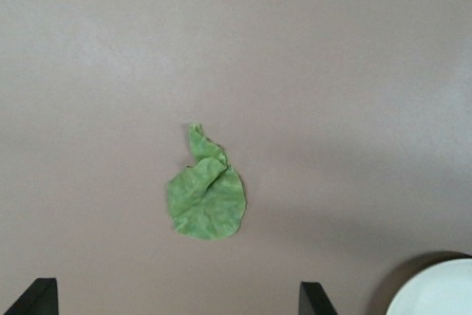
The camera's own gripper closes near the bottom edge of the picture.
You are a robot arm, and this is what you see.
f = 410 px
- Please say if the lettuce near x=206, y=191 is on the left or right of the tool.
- Right
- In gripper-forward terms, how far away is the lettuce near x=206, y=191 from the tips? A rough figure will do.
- 36 cm
